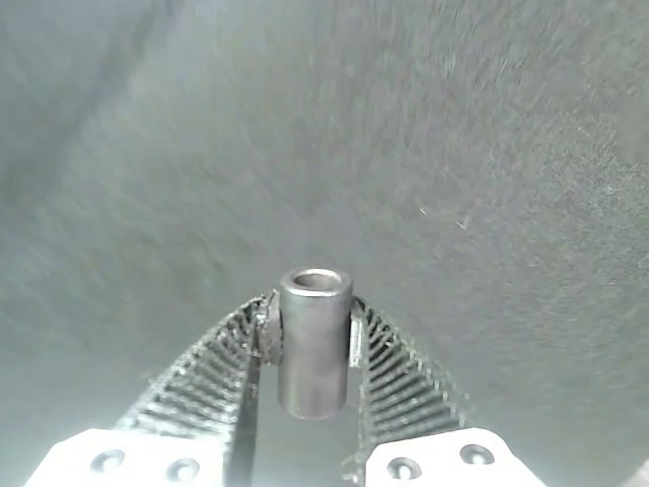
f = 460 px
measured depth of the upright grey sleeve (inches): 5
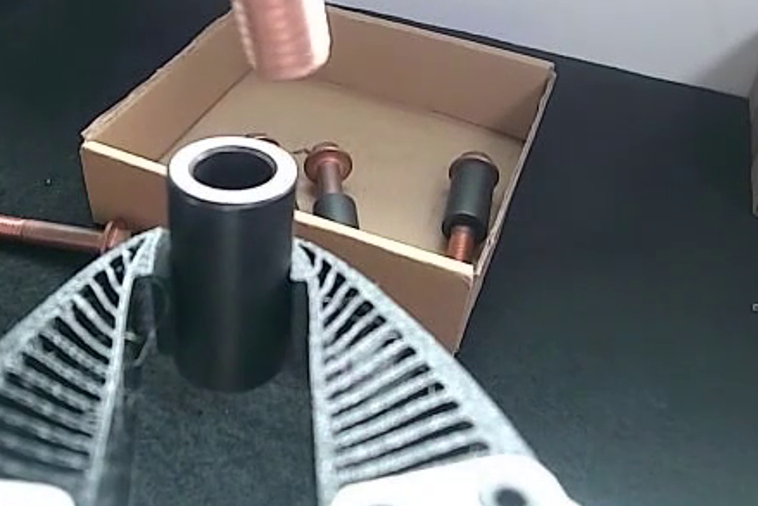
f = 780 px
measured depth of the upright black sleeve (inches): 4
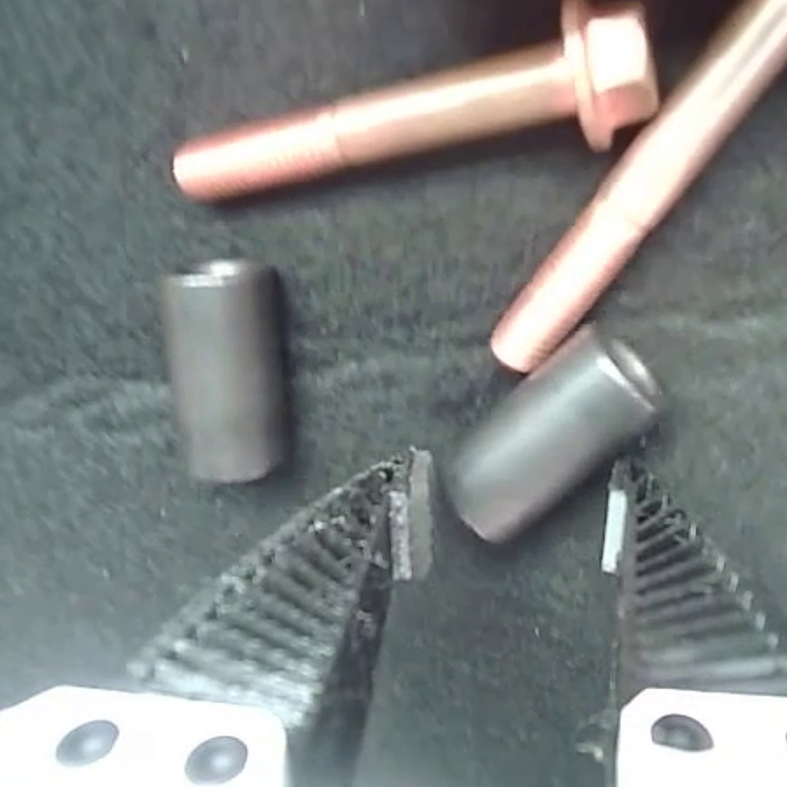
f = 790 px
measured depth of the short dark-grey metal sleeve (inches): 5
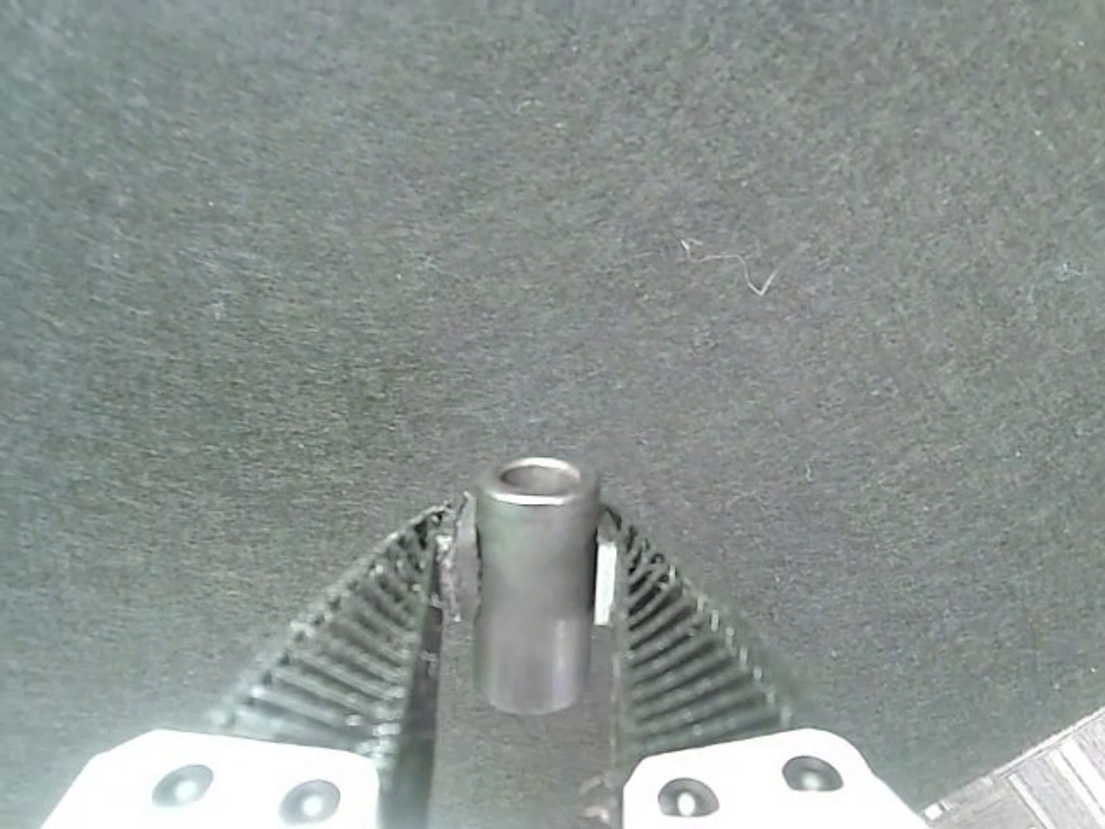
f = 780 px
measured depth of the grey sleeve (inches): 5
